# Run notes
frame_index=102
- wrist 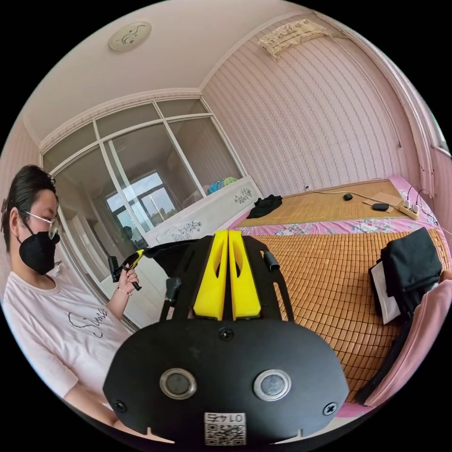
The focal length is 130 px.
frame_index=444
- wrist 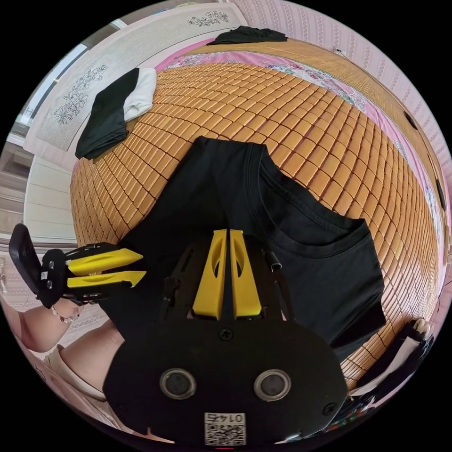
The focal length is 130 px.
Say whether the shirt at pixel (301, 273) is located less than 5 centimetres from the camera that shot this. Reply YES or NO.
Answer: NO
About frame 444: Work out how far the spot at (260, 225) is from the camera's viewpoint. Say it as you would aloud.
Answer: Fourteen centimetres
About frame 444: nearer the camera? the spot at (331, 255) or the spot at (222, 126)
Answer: The spot at (331, 255)
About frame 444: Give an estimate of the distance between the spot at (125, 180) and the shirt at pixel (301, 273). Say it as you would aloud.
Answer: Thirty centimetres
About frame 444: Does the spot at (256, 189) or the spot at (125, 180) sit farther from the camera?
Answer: The spot at (125, 180)
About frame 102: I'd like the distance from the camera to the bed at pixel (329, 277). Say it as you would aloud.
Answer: Forty-two centimetres
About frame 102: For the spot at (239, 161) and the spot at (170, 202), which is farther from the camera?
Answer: The spot at (239, 161)
